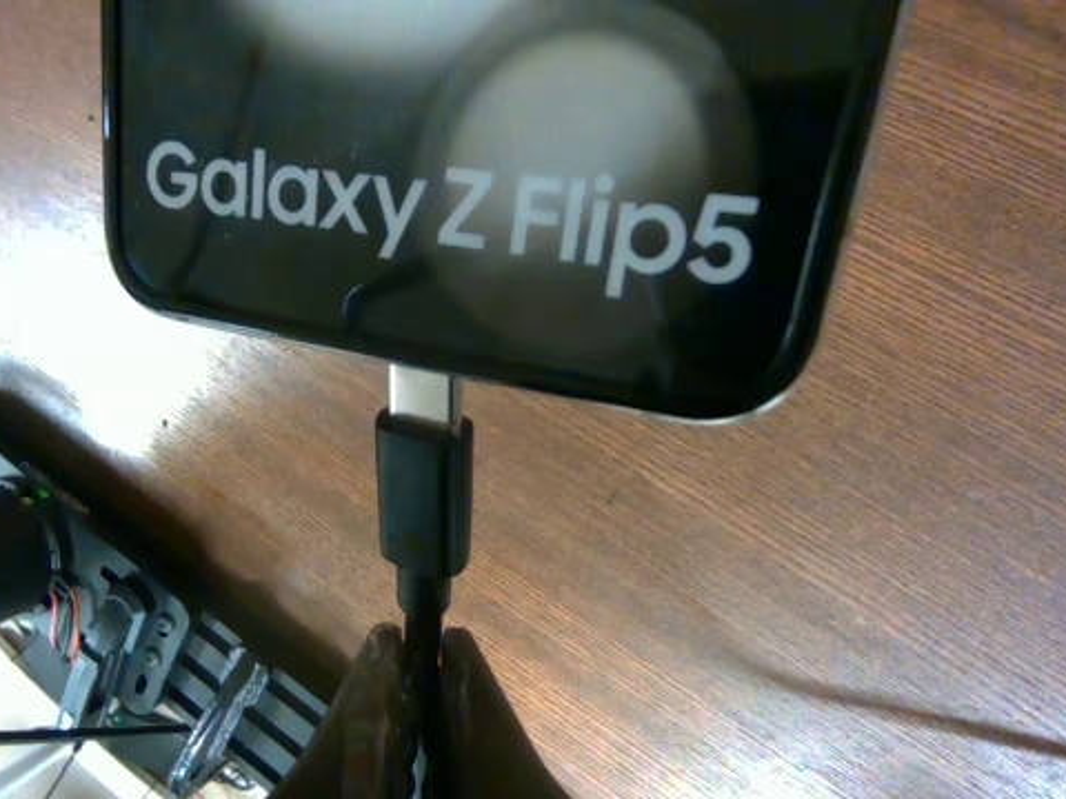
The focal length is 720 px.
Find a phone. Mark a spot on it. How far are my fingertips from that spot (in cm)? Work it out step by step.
Where the fingertips would meet: at (430, 663), depth ≈ 9.5 cm
Phone: at (514, 191), depth ≈ 6.2 cm
Ahead = object depth - fingertip depth = 6.2 - 9.5 = -3.3 cm
Right of the fingertips ≈ 0.7 cm
Down from the fingertips ≈ -5.2 cm
Distance = √(ahead² + right² + down²) = √((-3.3)² + 0.7² + (-5.2)²) = 6.2 cm
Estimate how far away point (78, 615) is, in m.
0.337
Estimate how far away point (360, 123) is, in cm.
6.5
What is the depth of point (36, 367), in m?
0.374
